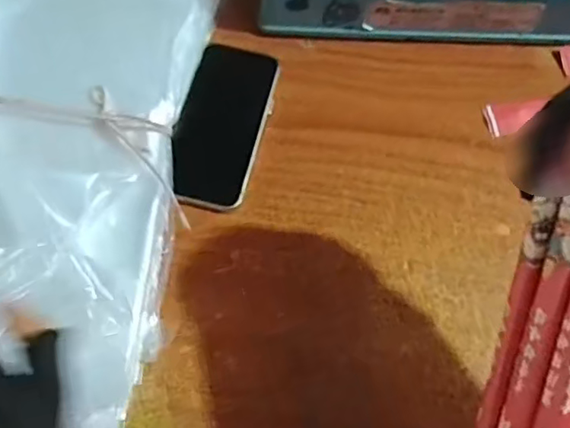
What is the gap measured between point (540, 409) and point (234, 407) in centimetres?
24.6

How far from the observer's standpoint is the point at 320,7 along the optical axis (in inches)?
20.08

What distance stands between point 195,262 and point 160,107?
0.425ft

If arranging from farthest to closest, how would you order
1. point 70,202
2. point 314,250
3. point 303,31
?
point 303,31 > point 314,250 > point 70,202

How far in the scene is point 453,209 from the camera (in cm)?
48.6

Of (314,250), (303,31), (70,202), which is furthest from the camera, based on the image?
(303,31)

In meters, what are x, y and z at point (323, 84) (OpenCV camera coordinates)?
(0.034, -0.113, 0.525)

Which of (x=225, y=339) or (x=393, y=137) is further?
(x=393, y=137)

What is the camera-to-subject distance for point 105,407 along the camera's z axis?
0.411 m

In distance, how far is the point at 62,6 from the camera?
1.710 ft

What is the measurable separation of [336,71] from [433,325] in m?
0.236

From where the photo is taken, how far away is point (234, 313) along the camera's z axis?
461mm

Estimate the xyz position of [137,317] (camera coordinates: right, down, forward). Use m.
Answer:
(-0.108, 0.076, 0.427)

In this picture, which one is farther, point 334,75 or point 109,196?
point 334,75

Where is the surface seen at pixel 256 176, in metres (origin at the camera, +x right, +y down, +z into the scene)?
(-0.024, -0.031, 0.495)

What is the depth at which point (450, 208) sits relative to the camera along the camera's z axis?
0.487m

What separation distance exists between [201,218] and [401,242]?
0.536 feet

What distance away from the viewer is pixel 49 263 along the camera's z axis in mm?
409

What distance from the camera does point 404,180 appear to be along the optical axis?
500 mm

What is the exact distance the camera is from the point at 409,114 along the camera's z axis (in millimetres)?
520

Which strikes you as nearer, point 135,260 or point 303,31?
point 135,260

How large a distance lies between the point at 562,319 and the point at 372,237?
23.8cm

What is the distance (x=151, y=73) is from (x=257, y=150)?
0.353 feet
